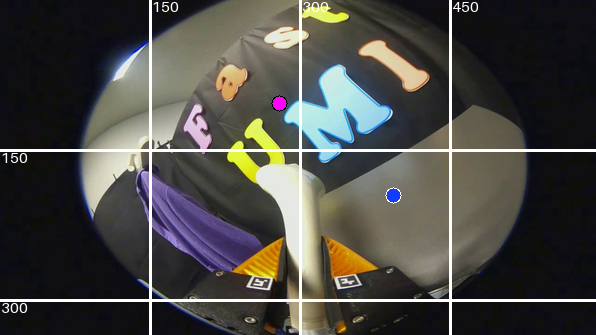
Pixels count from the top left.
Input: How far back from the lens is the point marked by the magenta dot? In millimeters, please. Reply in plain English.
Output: About 591 mm from the camera.
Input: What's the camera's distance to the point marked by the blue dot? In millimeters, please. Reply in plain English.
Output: It's about 241 mm away.
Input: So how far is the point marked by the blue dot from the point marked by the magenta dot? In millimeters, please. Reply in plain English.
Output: I'd say 590 mm.
